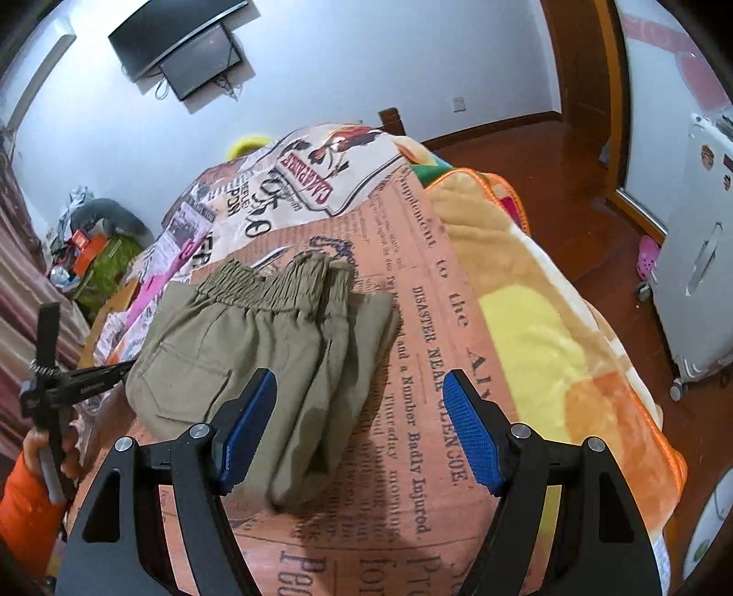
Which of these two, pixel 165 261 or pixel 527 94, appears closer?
pixel 165 261

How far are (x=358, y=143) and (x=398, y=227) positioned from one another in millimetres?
243

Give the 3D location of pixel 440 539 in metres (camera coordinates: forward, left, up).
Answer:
(0.105, -0.043, -0.122)

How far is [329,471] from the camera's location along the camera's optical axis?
143 mm

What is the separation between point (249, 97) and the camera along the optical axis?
1.13m

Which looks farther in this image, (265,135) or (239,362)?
(265,135)

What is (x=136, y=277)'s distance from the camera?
2.926 feet

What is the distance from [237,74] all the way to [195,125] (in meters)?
0.37

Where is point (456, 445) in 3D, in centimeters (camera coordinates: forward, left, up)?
(15.4, -6.2, -8.8)

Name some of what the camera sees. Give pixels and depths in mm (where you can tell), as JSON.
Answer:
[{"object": "pants", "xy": [257, 339], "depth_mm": 205}, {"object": "white appliance", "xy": [697, 257]}]

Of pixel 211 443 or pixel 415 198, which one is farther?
pixel 415 198

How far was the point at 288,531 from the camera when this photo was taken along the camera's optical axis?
4.56 inches

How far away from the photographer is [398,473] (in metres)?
0.15

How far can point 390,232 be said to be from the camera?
33.4 centimetres

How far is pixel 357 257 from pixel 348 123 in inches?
18.84

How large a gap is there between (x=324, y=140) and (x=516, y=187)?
40.58 inches

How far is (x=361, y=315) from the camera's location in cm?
22.4

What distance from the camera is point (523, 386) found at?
17.4 cm
